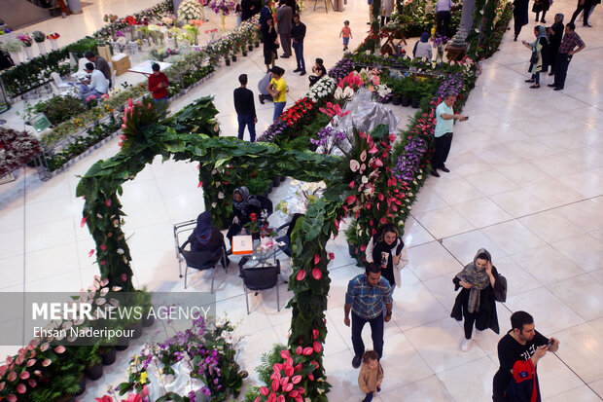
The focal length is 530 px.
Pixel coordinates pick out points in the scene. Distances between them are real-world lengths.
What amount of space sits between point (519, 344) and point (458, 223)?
345 cm

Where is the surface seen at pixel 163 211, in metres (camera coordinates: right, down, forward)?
(-2.13, 0.17, 8.20)

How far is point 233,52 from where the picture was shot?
1402cm

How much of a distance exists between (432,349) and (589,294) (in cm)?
216

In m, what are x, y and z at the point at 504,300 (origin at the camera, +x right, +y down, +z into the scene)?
(2.01, 0.98, 5.25)

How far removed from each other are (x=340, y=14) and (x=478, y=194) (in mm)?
12273

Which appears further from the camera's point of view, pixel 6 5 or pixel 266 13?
pixel 6 5

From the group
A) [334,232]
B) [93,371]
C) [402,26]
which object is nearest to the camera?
[334,232]

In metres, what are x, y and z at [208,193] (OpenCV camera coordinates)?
(-1.17, -0.10, 6.67)

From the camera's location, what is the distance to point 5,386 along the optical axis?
475 cm

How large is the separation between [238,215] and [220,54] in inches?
301

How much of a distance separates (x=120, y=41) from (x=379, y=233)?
1195 cm

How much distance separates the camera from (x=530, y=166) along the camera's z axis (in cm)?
895

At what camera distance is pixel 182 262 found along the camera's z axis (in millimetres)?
7168

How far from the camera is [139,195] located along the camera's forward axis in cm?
860

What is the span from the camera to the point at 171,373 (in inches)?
200

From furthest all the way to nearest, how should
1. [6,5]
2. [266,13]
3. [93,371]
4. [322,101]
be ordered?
[6,5] > [266,13] > [322,101] > [93,371]

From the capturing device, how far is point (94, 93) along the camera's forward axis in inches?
434

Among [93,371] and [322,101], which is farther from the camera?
[322,101]

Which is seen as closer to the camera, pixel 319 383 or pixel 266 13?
pixel 319 383

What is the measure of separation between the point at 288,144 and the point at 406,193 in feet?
7.36

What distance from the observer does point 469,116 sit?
10703 mm

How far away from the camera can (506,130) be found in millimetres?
10094
